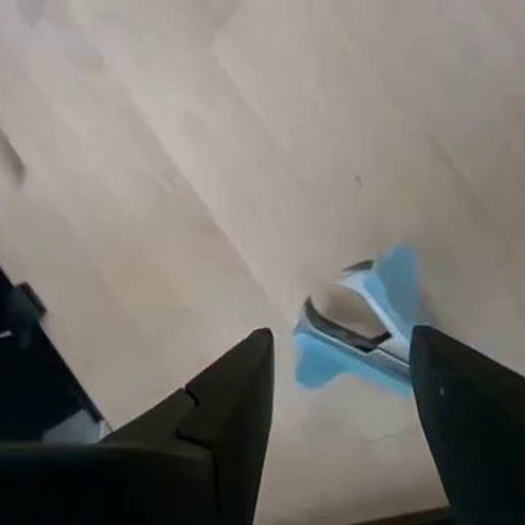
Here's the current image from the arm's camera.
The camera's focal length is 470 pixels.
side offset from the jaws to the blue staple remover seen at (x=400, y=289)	Right 2.4 centimeters.
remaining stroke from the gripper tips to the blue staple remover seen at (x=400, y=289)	4.9 centimeters.
